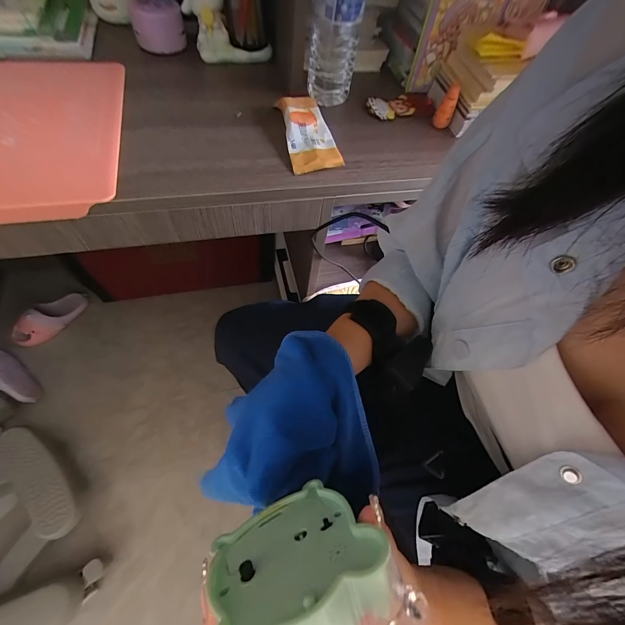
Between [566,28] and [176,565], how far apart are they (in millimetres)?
1116

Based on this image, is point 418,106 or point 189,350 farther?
point 189,350

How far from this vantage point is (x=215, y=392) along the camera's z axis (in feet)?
3.23

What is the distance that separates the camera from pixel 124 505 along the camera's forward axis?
0.80 metres

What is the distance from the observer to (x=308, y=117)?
0.45 m

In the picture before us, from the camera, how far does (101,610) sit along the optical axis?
27.65 inches

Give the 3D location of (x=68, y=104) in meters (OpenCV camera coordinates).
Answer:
(-0.338, -0.288, 0.422)

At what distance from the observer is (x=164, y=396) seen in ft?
3.15

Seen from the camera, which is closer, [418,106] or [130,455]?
[418,106]

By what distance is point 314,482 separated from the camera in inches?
7.59

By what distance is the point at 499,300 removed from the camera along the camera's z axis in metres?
0.21

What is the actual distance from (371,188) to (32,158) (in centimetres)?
43.2

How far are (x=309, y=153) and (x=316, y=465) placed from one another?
0.41 metres

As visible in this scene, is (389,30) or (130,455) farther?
(130,455)

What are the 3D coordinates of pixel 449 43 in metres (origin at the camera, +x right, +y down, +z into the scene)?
(0.241, -0.473, 0.535)

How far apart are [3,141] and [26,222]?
120 millimetres

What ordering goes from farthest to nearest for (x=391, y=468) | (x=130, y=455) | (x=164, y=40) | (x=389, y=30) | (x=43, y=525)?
(x=130, y=455) > (x=43, y=525) > (x=389, y=30) > (x=164, y=40) > (x=391, y=468)

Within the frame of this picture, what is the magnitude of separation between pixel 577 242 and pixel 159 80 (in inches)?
24.26

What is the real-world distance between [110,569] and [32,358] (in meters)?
0.65

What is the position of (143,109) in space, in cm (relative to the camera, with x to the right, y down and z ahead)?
(-24.4, -29.3, 44.0)

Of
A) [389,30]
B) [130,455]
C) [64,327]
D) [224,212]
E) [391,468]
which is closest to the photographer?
[391,468]

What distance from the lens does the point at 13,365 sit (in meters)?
0.90

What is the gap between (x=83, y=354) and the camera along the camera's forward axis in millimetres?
989
